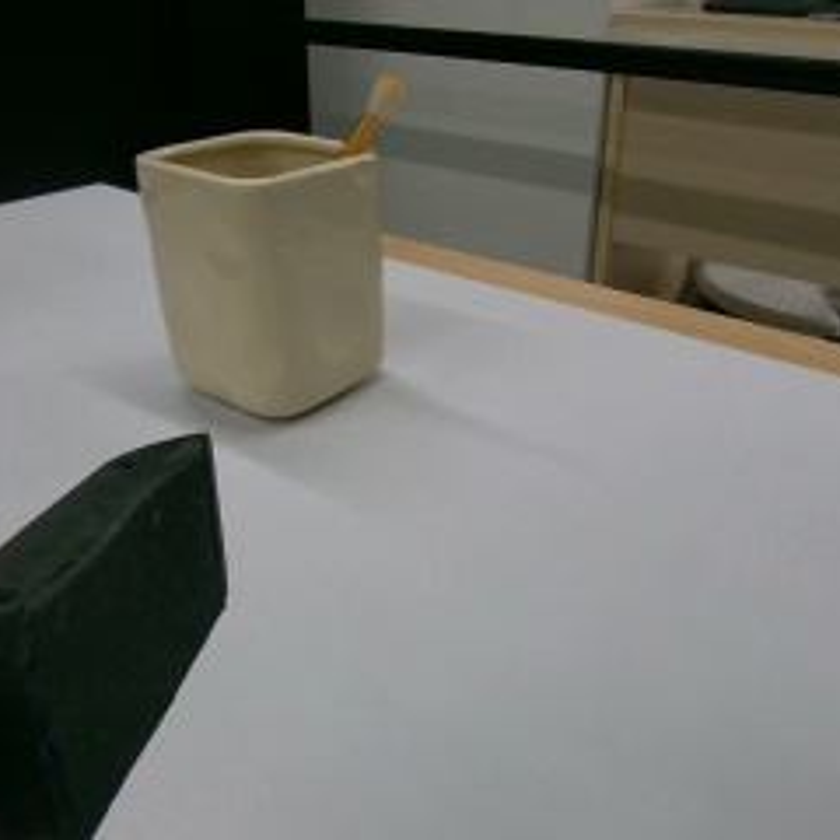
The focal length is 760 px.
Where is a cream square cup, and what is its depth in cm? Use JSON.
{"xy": [260, 208], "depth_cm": 28.3}
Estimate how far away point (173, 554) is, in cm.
8.1
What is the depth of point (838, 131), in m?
1.254
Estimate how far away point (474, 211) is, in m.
1.696
